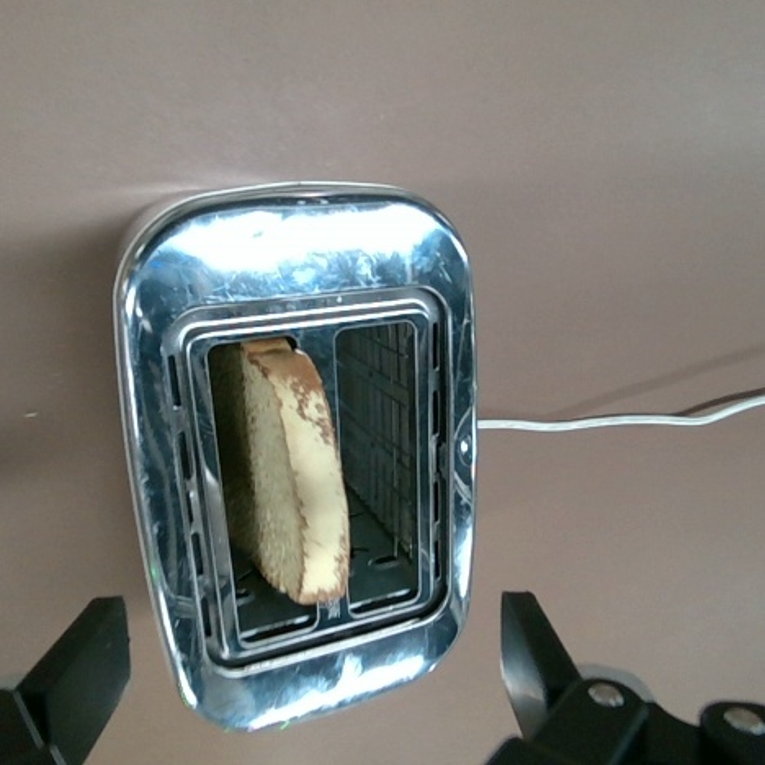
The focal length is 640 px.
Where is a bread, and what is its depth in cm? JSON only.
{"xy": [281, 471], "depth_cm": 23.7}
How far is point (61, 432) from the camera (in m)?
0.40
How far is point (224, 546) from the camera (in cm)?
26.7
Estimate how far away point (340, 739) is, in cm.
54.4
